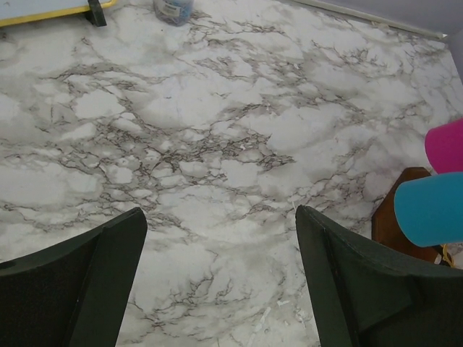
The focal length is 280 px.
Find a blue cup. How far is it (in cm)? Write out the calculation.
Location: (428, 202)
Edge pixels: (426, 177), (436, 245)
Size in pixels = sqrt((436 - 426)^2 + (245 - 177)^2) = 69 px
Actual size: about 7.8 cm
Distance = focal length * actual size / size in pixels = 280 * 7.8 / 69 = 31.7 cm
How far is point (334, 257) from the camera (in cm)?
9.6
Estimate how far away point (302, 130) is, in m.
0.472
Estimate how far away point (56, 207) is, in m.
0.311
